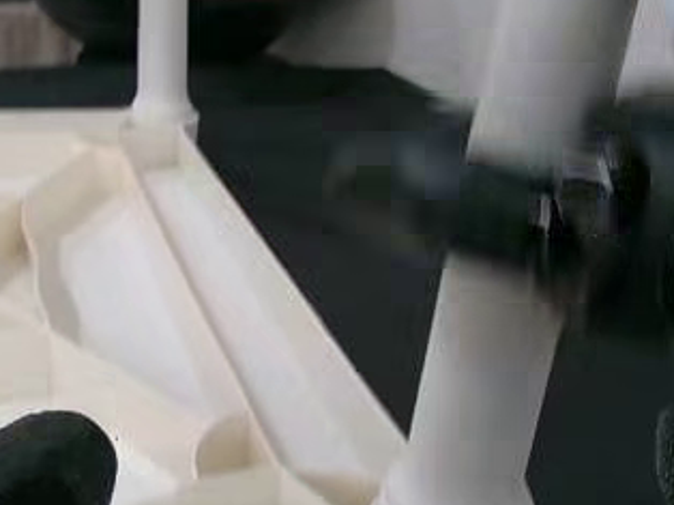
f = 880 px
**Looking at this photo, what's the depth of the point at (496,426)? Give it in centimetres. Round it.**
Approx. 26 centimetres.

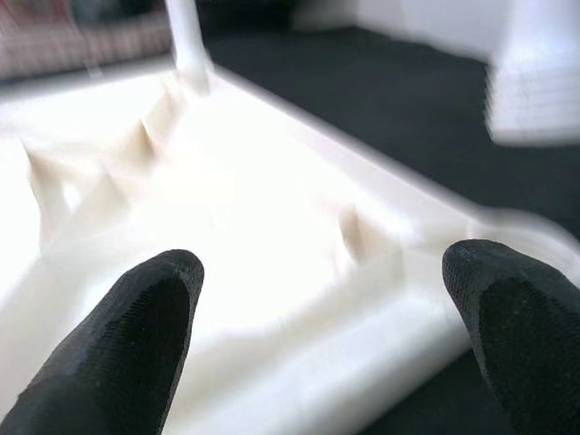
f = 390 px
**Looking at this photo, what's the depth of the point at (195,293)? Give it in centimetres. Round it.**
Approx. 9 centimetres.

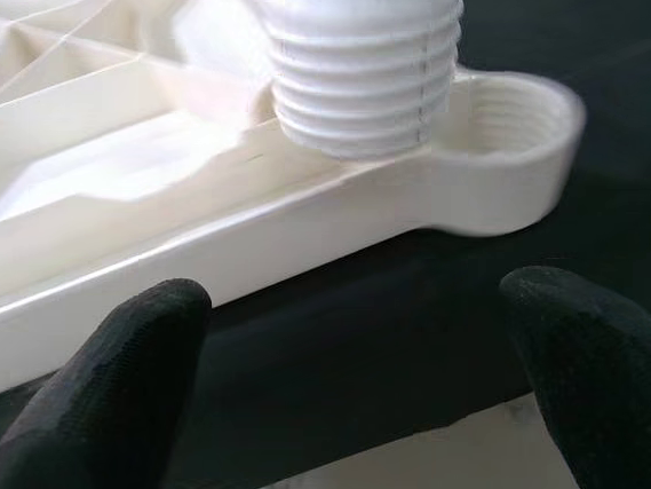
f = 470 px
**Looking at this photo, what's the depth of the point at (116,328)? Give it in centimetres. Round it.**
Approx. 7 centimetres.

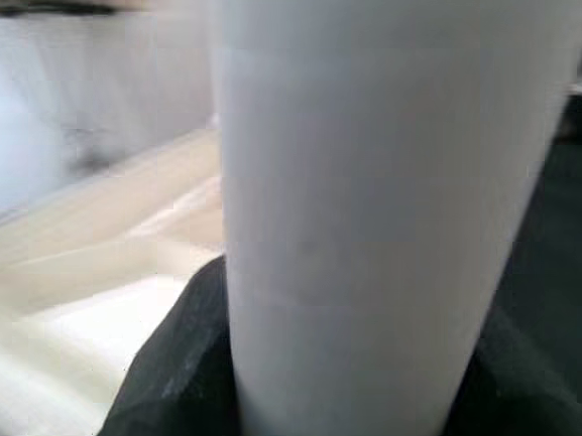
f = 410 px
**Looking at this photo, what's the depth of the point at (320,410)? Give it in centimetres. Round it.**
Approx. 5 centimetres.

